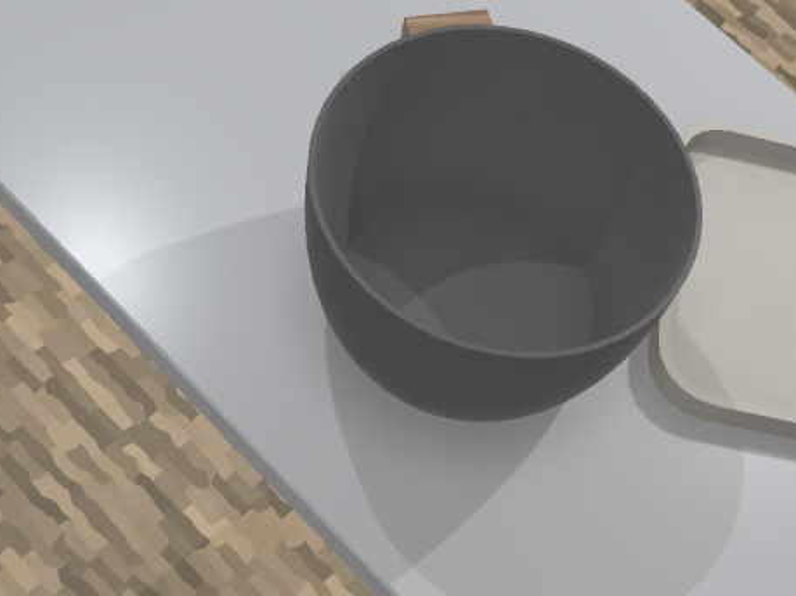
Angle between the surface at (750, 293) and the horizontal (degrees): 0
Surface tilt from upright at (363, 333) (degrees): 4
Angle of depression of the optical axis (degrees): 58
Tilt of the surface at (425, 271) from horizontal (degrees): 0
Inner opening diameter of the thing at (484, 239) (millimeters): 217
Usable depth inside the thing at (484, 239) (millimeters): 130
